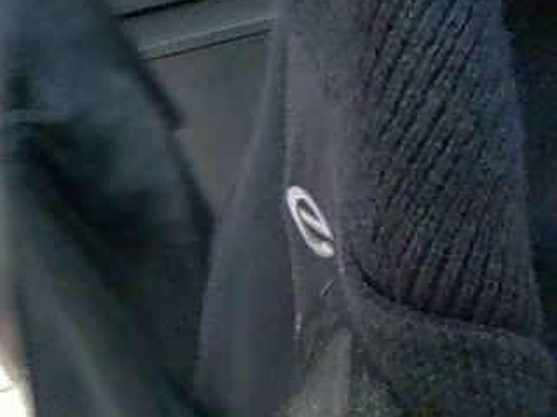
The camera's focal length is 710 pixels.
Prompt: Report the point-to-point distance between the spot at (350, 218) and the spot at (418, 280). Use cm. No need to be exact. Just the number.
Response: 1

Prompt: How far does the spot at (350, 218) lie from the point of view of this shot? Use cm. No need to be exact. Just the number.
Response: 6

Prompt: Tell me how far into the scene the spot at (465, 327) sits, measured from the camera. Use cm. No need to be exact. Just the number.
Response: 6

Prompt: Distance of the spot at (412, 213) from camera < 3 cm?
Response: nope

Prompt: The spot at (358, 232): less than 3 cm from camera?
Response: nope

Prompt: Give the depth of the spot at (418, 280) relative to the camera. Use cm. No need to be exact. Just the number.
Response: 6

Prompt: what is distance of the spot at (381, 177) to the camera
Use cm. No need to be exact. Just the number.
Response: 6

Prompt: Depth reading at the spot at (393, 402)? Use cm. No need to be exact. Just the number.
Response: 6

